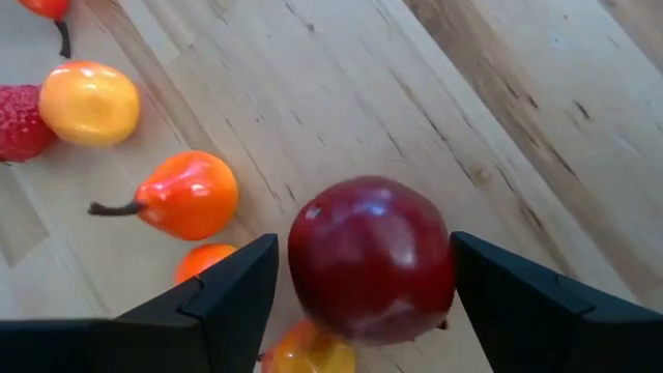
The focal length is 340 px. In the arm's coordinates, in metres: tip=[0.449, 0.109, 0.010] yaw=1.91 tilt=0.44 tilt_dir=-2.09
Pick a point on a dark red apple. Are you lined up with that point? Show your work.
Dark red apple: pixel (371, 260)
Spot straight below the gripper: (370, 243)
Gap right in the picture ≈ 0.006 m
Gap up in the picture ≈ 0.001 m
Picture right, in the arm's axes = (cos(yaw), sin(yaw)) = (cos(1.91), sin(1.91)) = (-0.333, 0.943)
Picture up, in the arm's axes = (-sin(yaw), cos(yaw)) = (-0.943, -0.333)
Move = gap right · picture right + gap up · picture up = 0.006 · (-0.333, 0.943) + 0.001 · (-0.943, -0.333) = (-0.003, 0.005) m
New position = tip + move = (0.449, 0.109) + (-0.003, 0.005) = (0.446, 0.114) m
Length of the move = √((-0.003)² + 0.005²) = 0.006 m
Lined up (within 0.02 m)? 0.006 < 0.02, so yes
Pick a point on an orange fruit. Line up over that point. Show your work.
Orange fruit: pixel (208, 254)
Spot straight below the gripper: (370, 243)
Gap right in the picture ≈ -0.059 m
Gap up in the picture ≈ -0.007 m
Picture right, in the arm's axes = (cos(yaw), sin(yaw)) = (cos(1.91), sin(1.91)) = (-0.333, 0.943)
Picture up, in the arm's axes = (-sin(yaw), cos(yaw)) = (-0.943, -0.333)
Move = gap right · picture right + gap up · picture up = -0.059 · (-0.333, 0.943) + (-0.007) · (-0.943, -0.333) = (0.026, -0.053) m
New position = tip + move = (0.449, 0.109) + (0.026, -0.053) = (0.475, 0.056) m
Length of the move = √(0.026² + (-0.053)²) = 0.059 m
Lined up before the move (within 0.02 m)? 0.059 ≥ 0.02, so no
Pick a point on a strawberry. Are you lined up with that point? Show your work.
Strawberry: pixel (26, 135)
Spot straight below the gripper: (370, 243)
Gap right in the picture ≈ -0.138 m
Gap up in the picture ≈ 0.038 m
Picture right, in the arm's axes = (cos(yaw), sin(yaw)) = (cos(1.91), sin(1.91)) = (-0.333, 0.943)
Picture up, in the arm's axes = (-sin(yaw), cos(yaw)) = (-0.943, -0.333)
Move = gap right · picture right + gap up · picture up = -0.138 · (-0.333, 0.943) + 0.038 · (-0.943, -0.333) = (0.010, -0.143) m
New position = tip + move = (0.449, 0.109) + (0.010, -0.143) = (0.459, -0.034) m
Length of the move = √(0.010² + (-0.143)²) = 0.143 m
Lined up (within 0.02 m)? 0.143 ≥ 0.02, so no
